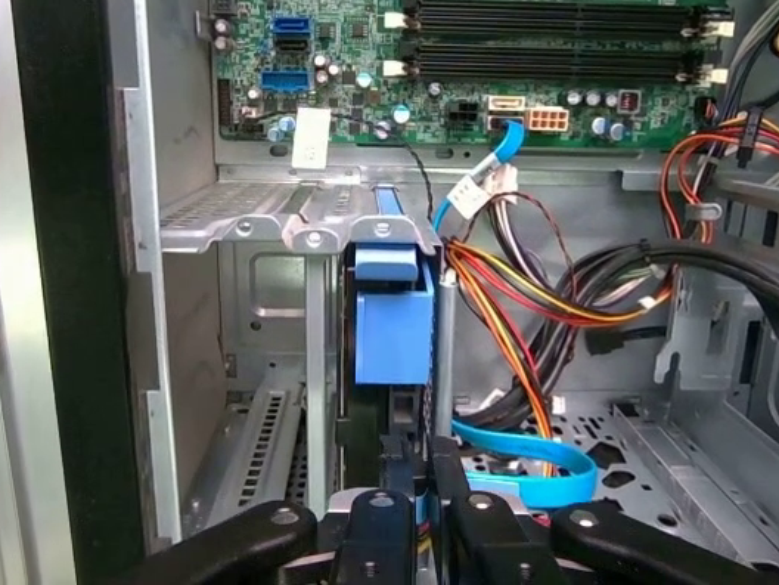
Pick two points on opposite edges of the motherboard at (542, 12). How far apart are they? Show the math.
Real size ≈ 23.8 cm
Endpoints: (211, 12), (729, 12)
Apparent size = 729 - 211 = 518 px
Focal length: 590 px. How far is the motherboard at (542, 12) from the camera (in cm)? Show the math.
Depth = focal length × real size / apparent size = 590 × 23.8 / 518 = 27.1 cm
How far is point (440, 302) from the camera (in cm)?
17.0
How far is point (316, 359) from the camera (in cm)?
16.5
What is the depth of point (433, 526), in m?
0.129
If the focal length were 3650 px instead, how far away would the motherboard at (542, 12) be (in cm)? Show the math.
Depth = focal length × real size / apparent size = 3650 × 23.8 / 518 = 167.7 cm
